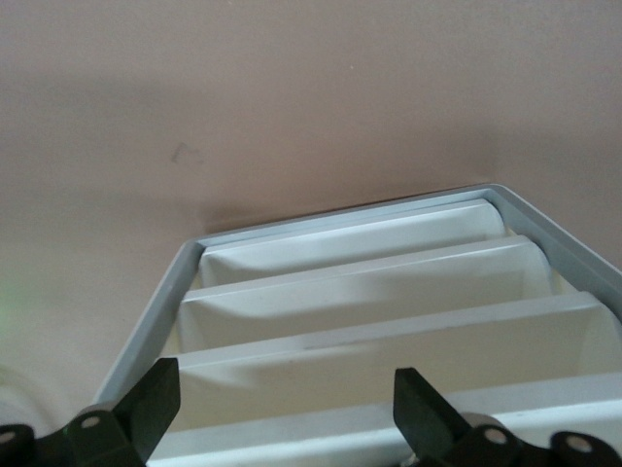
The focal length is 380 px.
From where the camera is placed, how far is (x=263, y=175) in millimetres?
326

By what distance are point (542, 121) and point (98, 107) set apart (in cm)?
35.7

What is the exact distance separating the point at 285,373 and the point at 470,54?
0.849ft

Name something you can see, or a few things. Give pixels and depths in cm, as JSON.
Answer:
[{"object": "drawer", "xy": [321, 444], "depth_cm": 14.8}]

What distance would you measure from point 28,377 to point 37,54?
1.252ft

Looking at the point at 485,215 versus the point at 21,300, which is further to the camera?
the point at 21,300

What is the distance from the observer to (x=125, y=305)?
1.304ft

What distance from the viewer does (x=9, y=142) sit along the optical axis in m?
0.314

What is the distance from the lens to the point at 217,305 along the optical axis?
0.276 metres

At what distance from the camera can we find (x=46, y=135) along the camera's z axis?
0.310 metres

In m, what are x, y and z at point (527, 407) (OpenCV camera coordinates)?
(0.084, 0.067, 0.147)

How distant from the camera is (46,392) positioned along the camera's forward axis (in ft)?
1.538

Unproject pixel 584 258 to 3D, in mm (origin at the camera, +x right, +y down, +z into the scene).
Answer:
(157, 12, 216)

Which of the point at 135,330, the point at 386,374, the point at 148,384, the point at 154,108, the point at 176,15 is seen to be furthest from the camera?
the point at 154,108

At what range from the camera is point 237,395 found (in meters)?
0.220

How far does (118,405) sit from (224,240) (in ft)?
0.756

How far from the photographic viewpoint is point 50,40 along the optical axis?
0.276 meters

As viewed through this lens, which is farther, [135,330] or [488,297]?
[488,297]
